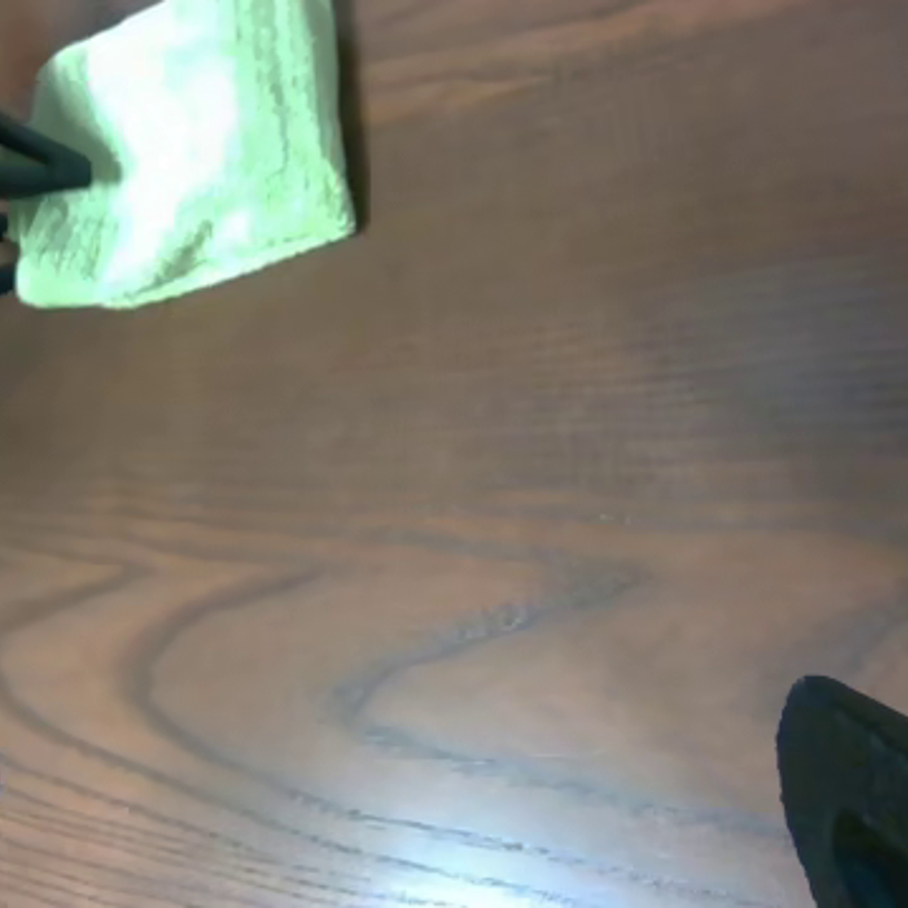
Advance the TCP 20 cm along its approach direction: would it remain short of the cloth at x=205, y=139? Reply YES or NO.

YES.

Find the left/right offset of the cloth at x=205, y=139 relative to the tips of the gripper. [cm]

6.5 cm to the left.

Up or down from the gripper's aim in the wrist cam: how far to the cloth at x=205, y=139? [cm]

4.9 cm up.

